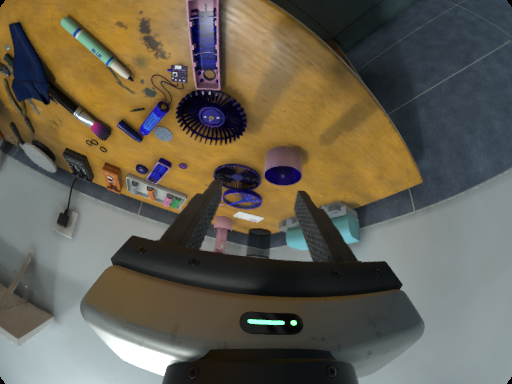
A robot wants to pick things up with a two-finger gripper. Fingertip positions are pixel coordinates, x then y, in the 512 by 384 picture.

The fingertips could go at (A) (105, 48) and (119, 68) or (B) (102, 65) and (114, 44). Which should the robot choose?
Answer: B

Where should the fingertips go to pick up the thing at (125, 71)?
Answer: [[86, 54], [104, 30]]

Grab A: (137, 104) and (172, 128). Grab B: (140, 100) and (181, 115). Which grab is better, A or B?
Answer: A

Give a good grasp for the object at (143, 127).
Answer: [[143, 108], [166, 123]]

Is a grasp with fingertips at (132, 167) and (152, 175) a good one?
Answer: No

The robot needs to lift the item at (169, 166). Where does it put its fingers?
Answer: [[148, 164], [170, 174]]

